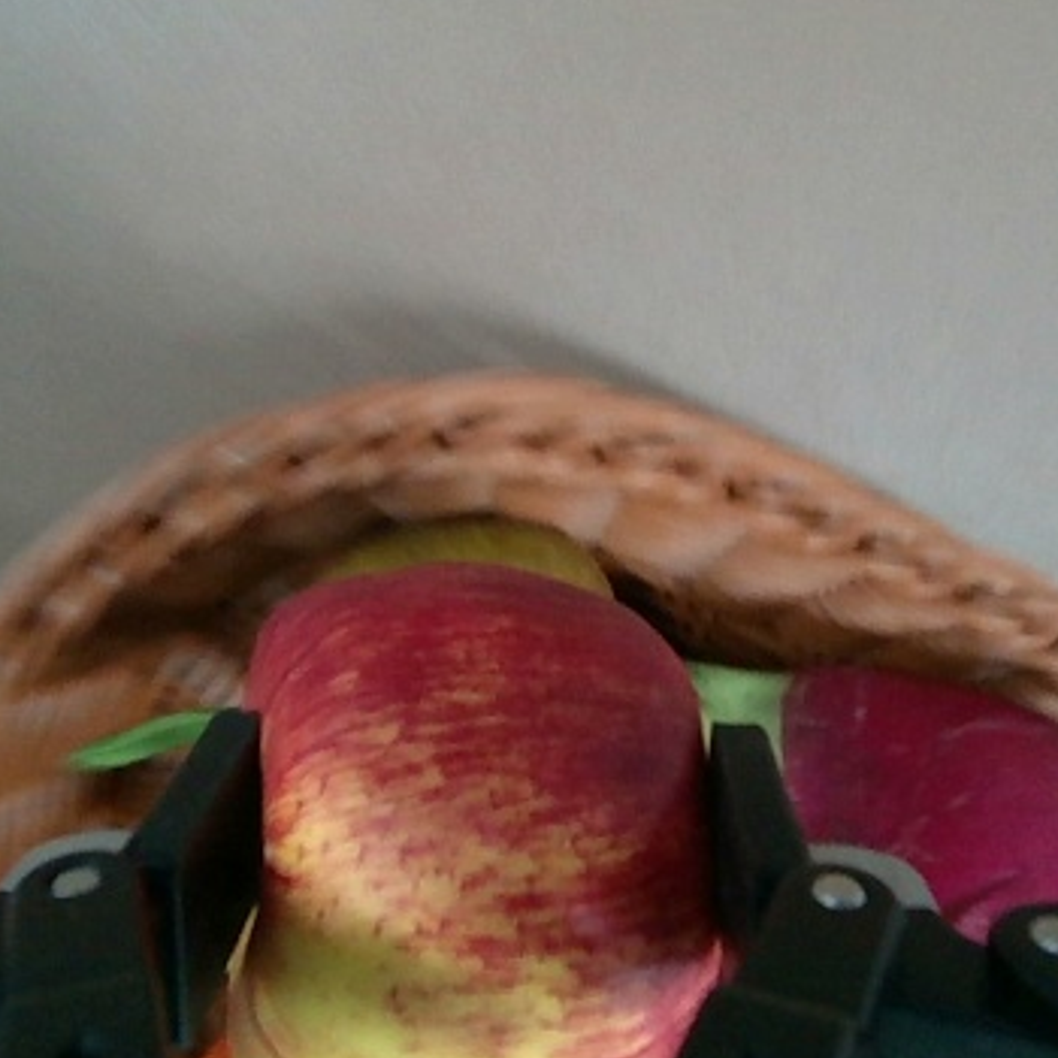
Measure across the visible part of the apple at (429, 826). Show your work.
Real size: about 5.2 cm
Edges: (264, 826), (705, 826)
Size in the image = 705 - 264 = 441 px
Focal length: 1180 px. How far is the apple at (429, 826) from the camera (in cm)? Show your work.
Distance from the camera = focal length * real size / size in the image = 1180 * 5.2 / 441 = 13.9 cm
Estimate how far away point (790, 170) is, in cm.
27.7
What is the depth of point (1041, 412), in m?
0.29
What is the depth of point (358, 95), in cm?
26.6
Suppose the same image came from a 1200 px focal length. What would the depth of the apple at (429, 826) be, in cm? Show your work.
Distance from the camera = focal length * real size / size in the image = 1200 * 5.2 / 441 = 14.1 cm
